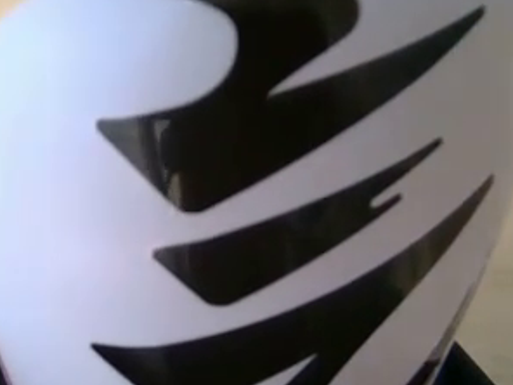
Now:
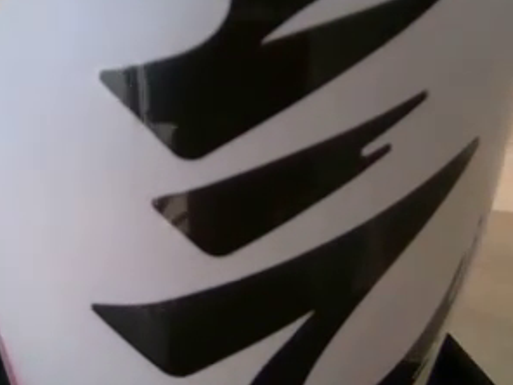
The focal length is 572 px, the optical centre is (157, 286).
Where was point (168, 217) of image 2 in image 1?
moved
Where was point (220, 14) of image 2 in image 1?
moved
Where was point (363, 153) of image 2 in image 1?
on the gripper
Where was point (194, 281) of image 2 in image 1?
moved
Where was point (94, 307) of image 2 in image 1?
moved
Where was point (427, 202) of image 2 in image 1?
on the gripper
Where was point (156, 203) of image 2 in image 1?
moved
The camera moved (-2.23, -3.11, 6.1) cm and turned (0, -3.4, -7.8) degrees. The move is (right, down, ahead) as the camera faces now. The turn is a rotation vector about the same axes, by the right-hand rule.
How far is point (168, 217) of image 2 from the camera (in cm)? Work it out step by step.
In image 1: it moved, so can't triangulate
Depth ≈ 5.4 cm
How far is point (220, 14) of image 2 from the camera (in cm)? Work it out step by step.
In image 1: it moved, so can't triangulate
Depth ≈ 4.8 cm
